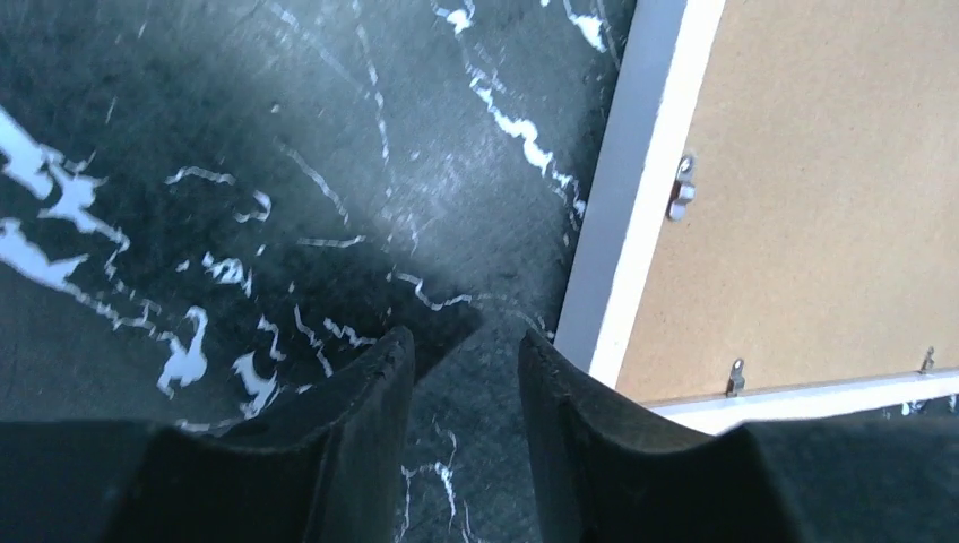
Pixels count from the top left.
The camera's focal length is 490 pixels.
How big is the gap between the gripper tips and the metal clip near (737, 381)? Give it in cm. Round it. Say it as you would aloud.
sixteen centimetres
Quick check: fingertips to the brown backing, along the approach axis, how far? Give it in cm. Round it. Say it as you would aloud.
six centimetres
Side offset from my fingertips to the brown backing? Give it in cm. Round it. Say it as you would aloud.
right by sixteen centimetres
